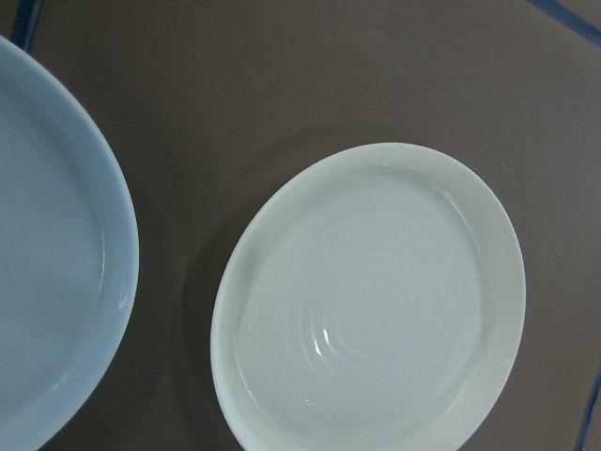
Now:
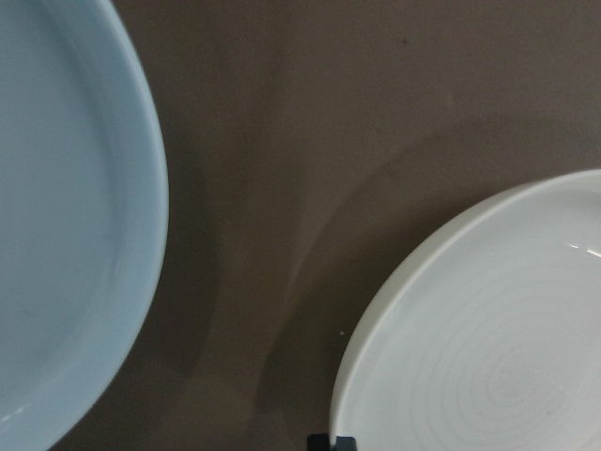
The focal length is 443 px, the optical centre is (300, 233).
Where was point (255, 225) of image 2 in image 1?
[198, 264]
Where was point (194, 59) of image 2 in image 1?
[147, 157]
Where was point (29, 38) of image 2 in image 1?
[40, 155]
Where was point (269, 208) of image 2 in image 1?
[206, 250]
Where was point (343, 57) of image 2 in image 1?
[247, 146]
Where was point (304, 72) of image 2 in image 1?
[222, 158]
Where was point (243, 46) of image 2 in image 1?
[179, 146]
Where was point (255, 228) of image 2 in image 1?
[198, 266]
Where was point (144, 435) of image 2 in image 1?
[126, 432]
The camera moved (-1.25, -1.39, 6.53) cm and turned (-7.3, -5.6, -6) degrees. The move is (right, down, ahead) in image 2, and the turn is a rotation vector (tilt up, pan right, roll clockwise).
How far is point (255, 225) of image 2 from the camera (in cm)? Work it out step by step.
In image 1: (198, 264)
Lens distortion: small
Corrected for the turn = (198, 264) rotated by (7.3, 5.6, 6) degrees = (243, 199)
Disparity in y = 199 − 225 = -26 px
Pixels from centre = 199 − 233 = -34 px
Depth = (focal length × move down − pixels from centre × move ahead) / disparity = (443 × (-1.39) − (-34) × 6.53) / (-26) = (-615.77 − (-222.02)) / (-26) = -393.75 / (-26) = 15.1 cm
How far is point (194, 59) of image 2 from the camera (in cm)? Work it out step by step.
In image 1: (147, 157)
Lens distortion: small
Corrected for the turn = (147, 157) rotated by (7.3, 5.6, 6) degrees = (202, 87)
Disparity in y = 87 − 59 = 28 px
Pixels from centre = 87 − 233 = -146 px
Depth = (focal length × move down − pixels from centre × move ahead) / disparity = (443 × (-1.39) − (-146) × 6.53) / 28 = (-615.77 − (-953.38)) / 28 = 337.61 / 28 = 12.1 cm
